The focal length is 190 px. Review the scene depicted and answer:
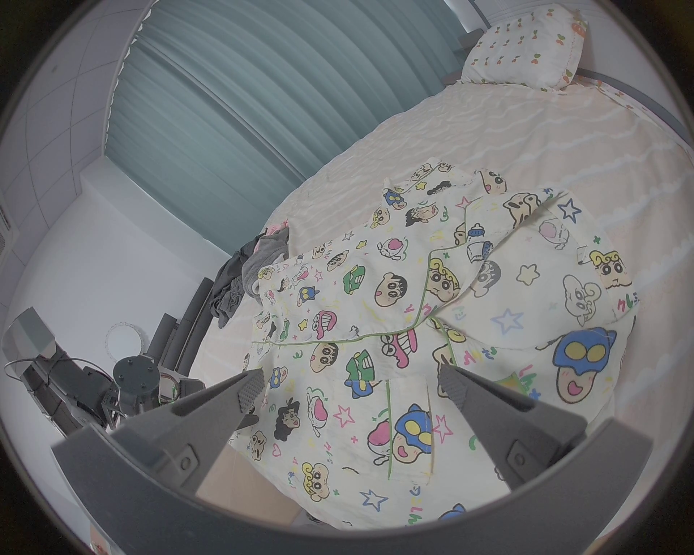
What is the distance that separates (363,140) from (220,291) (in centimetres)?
109.9

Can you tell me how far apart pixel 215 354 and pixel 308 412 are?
582mm

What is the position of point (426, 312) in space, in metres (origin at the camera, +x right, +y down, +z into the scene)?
(0.078, 0.034, 0.174)

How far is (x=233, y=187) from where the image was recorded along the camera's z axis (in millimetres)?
1575

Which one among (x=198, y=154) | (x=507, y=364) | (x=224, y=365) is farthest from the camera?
(x=198, y=154)

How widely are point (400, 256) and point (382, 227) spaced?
0.09 metres

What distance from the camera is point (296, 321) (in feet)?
1.06

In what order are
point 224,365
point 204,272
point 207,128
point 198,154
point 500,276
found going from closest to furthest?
point 500,276 → point 224,365 → point 207,128 → point 198,154 → point 204,272

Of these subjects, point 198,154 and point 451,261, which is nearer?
point 451,261

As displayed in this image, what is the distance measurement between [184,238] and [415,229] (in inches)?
110.50

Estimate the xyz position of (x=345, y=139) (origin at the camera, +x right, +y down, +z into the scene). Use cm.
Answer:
(-1.0, -106.0, 123.0)

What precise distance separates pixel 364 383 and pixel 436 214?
0.24 metres

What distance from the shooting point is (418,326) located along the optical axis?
17.8 cm

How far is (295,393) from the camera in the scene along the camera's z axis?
23.8 centimetres

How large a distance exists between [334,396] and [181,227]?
9.399 feet

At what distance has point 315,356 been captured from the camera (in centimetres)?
24.6

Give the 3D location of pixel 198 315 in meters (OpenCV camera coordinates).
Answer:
(-1.732, 0.435, 1.810)

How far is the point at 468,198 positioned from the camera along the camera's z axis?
204 mm

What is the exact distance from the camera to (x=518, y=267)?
0.14 metres

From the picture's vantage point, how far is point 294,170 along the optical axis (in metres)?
1.45

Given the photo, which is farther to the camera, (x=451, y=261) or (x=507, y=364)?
(x=451, y=261)

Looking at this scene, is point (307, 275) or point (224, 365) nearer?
point (307, 275)

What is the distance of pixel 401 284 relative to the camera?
8.89 inches
